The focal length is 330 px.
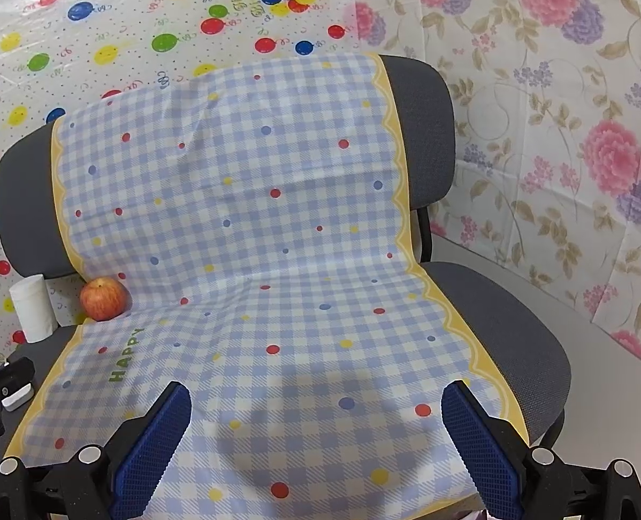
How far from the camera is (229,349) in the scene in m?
0.358

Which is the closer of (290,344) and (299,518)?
(299,518)

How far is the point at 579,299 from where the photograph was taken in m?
0.439

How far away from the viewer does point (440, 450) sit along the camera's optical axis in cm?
23.6

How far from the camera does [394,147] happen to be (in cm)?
49.2

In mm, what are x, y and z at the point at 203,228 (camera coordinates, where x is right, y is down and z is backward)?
(-179, -51, -484)

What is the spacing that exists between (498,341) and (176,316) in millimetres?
429

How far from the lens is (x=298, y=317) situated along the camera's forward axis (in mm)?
419

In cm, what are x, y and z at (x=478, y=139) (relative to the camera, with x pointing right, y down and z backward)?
(30.1, -23.9, -55.3)

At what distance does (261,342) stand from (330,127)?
1.083 ft

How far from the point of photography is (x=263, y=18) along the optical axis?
1.929ft

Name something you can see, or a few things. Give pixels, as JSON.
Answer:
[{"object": "white floor", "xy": [632, 440]}]

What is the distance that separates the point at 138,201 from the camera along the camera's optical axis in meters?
0.436

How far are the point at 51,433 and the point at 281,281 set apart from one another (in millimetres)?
400

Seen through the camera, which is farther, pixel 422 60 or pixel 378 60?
pixel 422 60

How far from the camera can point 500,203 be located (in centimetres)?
55.6

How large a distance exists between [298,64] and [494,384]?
1.703 ft

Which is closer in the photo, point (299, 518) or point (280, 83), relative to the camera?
point (299, 518)
